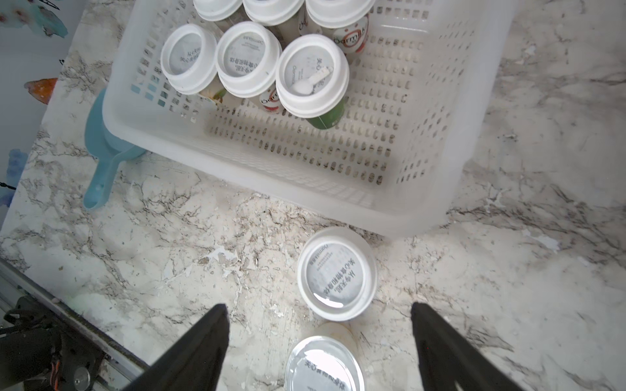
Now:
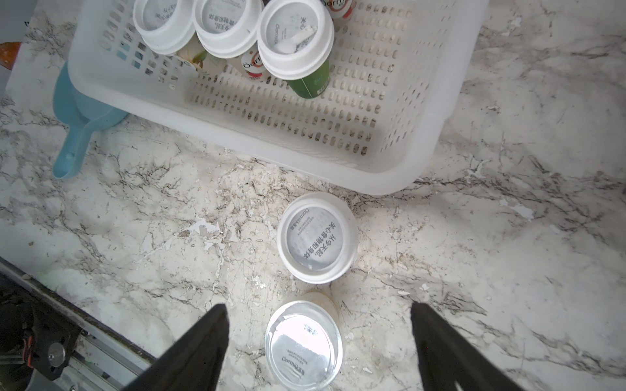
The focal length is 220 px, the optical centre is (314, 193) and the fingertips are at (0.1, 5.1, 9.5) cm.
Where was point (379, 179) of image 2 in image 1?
[397, 219]
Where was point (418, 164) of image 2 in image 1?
[438, 209]
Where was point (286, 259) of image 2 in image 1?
[306, 295]
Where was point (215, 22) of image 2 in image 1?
[235, 65]
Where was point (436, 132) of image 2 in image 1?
[457, 176]
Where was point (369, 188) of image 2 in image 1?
[389, 231]
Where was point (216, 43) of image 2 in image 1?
[236, 85]
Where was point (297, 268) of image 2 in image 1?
[316, 304]
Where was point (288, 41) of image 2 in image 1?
[305, 81]
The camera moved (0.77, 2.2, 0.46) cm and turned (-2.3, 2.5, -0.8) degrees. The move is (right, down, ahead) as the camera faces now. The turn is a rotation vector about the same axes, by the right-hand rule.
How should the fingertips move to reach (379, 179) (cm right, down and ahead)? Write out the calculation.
Match in image 1: (397, 219)
Lens distortion: small, but non-square pixels can throw off triangulation
Estimated depth ≈ 14.9 cm
Right of the camera = (x − centre x) × depth ÷ focal length = (379 − 314) × 14.9 ÷ 220 = 4.4 cm
Down from the camera = (y − centre y) × depth ÷ focal length = (179 − 193) × 14.9 ÷ 220 = -0.9 cm
Offset = (right, down, depth) − fingertips = (4.4, -0.9, 14.9) − (0.1, 5.1, 9.5) = (4.3, -6.0, 5.4) cm
Would closing now pinch that exact spot? no
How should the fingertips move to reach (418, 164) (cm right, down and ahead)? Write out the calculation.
Match in image 1: (438, 209)
Lens distortion: small, but non-square pixels can throw off triangulation
Estimated depth ≈ 14.5 cm
Right of the camera = (x − centre x) × depth ÷ focal length = (418 − 314) × 14.5 ÷ 220 = 6.9 cm
Down from the camera = (y − centre y) × depth ÷ focal length = (164 − 193) × 14.5 ÷ 220 = -1.9 cm
Offset = (right, down, depth) − fingertips = (6.9, -1.9, 14.5) − (0.1, 5.1, 9.5) = (6.8, -7.0, 5.0) cm
Would closing now pinch that exact spot? no
